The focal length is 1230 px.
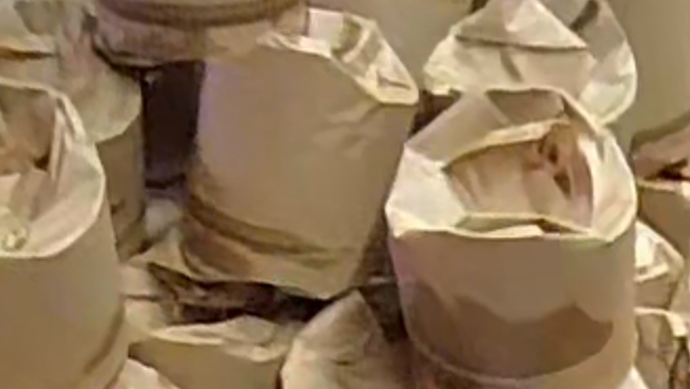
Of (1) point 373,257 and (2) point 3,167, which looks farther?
(1) point 373,257

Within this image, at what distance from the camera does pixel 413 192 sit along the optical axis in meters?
0.54

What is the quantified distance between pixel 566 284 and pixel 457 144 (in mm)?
91

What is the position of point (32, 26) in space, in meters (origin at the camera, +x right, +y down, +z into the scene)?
(-0.160, -0.086, 0.629)

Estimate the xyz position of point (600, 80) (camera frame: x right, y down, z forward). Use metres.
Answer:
(0.126, -0.056, 0.612)

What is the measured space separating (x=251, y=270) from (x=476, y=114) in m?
0.13

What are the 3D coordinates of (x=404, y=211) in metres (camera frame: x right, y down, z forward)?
(0.026, 0.007, 0.531)

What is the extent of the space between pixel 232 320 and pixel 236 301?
0.01 m

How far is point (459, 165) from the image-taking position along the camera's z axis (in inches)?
21.60

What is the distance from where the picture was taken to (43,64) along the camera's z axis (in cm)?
61.5

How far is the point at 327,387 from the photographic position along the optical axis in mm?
578

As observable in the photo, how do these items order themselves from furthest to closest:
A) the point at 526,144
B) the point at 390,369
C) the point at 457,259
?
the point at 390,369
the point at 526,144
the point at 457,259

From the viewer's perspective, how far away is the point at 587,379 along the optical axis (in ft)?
1.73

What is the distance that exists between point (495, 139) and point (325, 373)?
0.14m

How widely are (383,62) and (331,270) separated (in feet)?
0.38

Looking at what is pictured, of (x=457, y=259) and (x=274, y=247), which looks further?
(x=274, y=247)

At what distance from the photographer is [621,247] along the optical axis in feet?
1.62

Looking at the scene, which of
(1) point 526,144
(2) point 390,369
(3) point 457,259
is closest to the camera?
(3) point 457,259

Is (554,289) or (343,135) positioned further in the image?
(343,135)

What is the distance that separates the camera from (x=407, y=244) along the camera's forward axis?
19.95 inches

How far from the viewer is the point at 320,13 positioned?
65.1 cm

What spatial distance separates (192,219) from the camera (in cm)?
60.4
